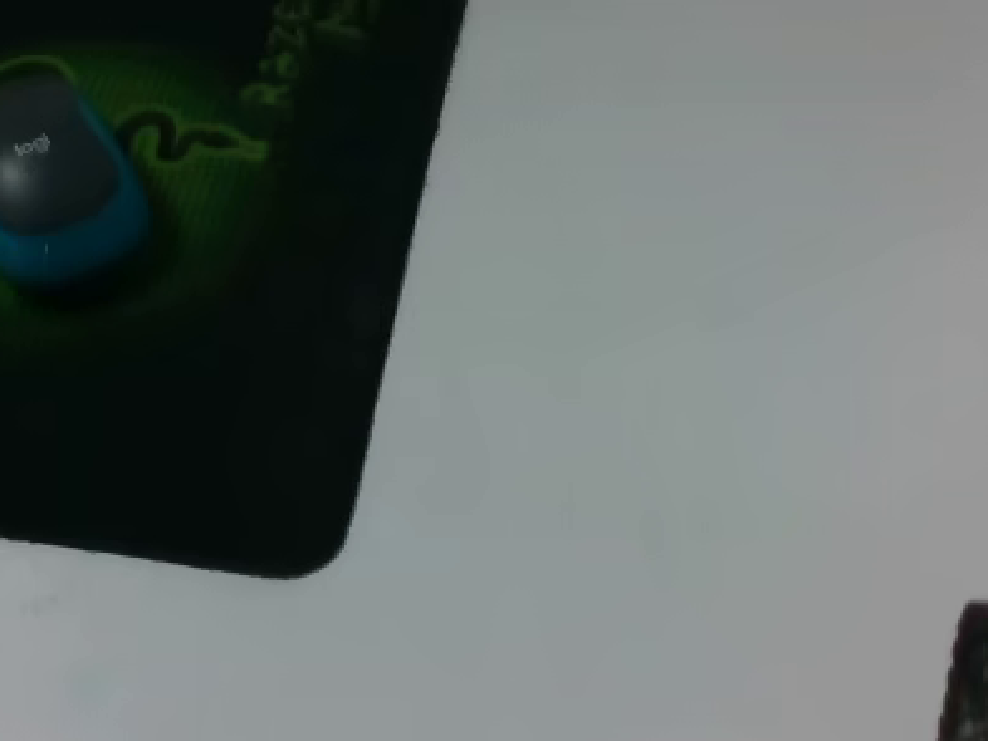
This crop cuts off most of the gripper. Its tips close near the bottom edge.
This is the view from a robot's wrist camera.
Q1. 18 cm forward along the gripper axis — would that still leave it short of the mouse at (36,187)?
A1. Yes.

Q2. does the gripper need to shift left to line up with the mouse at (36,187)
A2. Yes.

